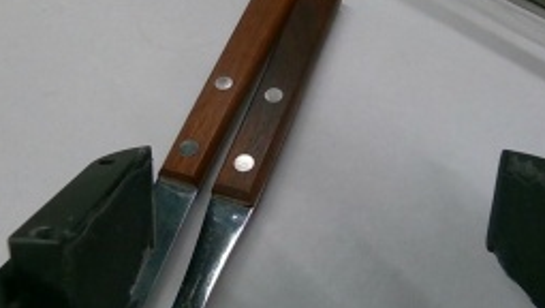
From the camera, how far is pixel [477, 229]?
roughly 13.0 centimeters
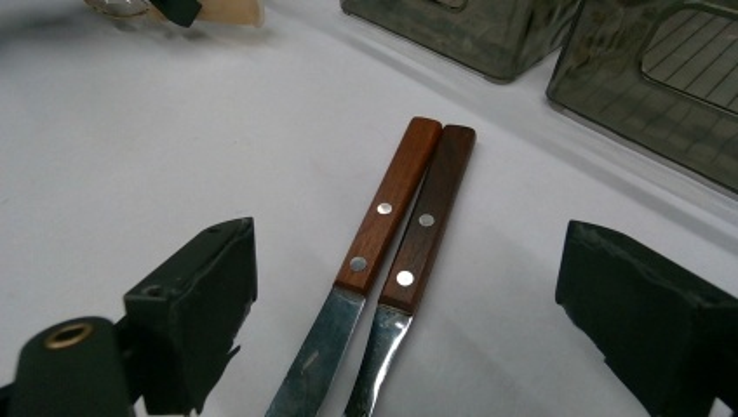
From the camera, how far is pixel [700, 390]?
roughly 6.1 centimeters
